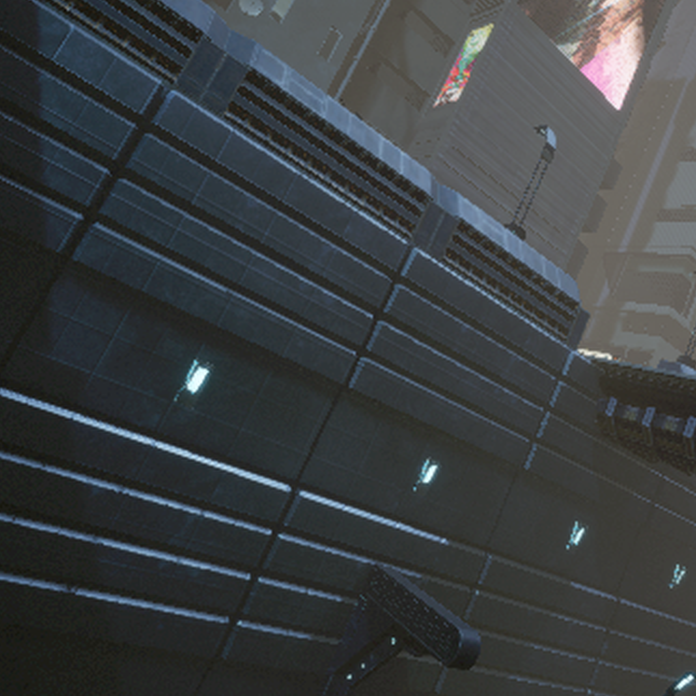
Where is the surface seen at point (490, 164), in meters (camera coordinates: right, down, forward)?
(6.48, -8.29, 30.02)

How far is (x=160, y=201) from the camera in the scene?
1352cm

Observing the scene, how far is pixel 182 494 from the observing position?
14470mm

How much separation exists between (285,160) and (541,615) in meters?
14.2

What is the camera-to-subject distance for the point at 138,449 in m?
14.0

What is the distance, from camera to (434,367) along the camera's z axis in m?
16.7

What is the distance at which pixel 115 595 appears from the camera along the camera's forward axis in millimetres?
14278

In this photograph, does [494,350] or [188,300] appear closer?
[188,300]

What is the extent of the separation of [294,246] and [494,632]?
39.0 ft

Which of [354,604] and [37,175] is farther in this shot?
[354,604]

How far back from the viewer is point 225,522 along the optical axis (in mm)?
14929

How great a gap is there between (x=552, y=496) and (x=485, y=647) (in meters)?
4.34

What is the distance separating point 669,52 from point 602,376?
2230 inches

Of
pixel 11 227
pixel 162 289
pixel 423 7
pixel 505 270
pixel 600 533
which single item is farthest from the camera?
pixel 423 7

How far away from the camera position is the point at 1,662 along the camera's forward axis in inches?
541

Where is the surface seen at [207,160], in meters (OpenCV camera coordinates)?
(-2.56, -3.64, 13.81)

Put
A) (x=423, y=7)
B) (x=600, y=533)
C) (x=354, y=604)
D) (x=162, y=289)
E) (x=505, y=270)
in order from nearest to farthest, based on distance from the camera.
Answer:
1. (x=162, y=289)
2. (x=354, y=604)
3. (x=505, y=270)
4. (x=600, y=533)
5. (x=423, y=7)

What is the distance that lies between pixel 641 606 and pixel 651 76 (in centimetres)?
5712

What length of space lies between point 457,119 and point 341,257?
54.4ft

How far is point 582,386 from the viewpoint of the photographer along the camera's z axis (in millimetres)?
19087

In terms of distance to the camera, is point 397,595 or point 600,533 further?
point 600,533

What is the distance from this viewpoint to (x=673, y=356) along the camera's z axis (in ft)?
164

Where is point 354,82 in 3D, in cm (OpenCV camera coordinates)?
(42, -1161, 2992)
